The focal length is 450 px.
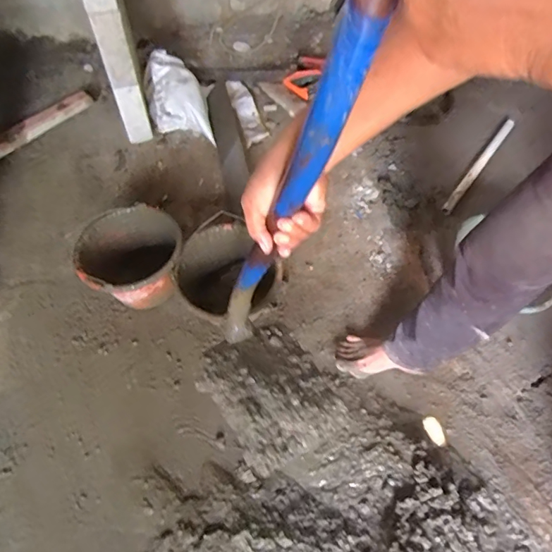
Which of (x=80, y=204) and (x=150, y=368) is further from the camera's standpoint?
(x=80, y=204)

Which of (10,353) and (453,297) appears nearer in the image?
(453,297)

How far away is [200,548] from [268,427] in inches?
11.89

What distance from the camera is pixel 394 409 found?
97.5 centimetres

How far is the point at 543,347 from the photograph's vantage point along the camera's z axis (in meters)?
1.071

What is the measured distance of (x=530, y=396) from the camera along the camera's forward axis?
100.0 centimetres

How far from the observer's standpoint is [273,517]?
0.834 meters

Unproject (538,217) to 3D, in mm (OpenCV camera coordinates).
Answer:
(330, -73, 568)

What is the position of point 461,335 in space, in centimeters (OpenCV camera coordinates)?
(34.4, 11.1, 83.9)

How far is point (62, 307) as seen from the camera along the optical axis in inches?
42.14

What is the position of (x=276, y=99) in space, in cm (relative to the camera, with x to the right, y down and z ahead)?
(0.0, -55.5, 142.4)

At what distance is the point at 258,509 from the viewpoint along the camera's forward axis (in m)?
0.845

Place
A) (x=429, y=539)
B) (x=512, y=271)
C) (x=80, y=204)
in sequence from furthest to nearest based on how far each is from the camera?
(x=80, y=204) → (x=429, y=539) → (x=512, y=271)

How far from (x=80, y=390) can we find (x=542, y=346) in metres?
1.060

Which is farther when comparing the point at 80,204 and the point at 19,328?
the point at 80,204

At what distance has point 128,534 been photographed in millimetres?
828

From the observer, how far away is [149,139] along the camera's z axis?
1380 millimetres

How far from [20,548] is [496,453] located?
925 mm

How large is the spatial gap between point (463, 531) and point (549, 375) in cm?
43.8

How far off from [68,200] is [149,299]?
44.4cm

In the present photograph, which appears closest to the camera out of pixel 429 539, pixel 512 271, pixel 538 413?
pixel 512 271

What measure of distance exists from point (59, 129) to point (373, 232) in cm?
99.1

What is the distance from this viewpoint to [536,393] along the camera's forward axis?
1.005m
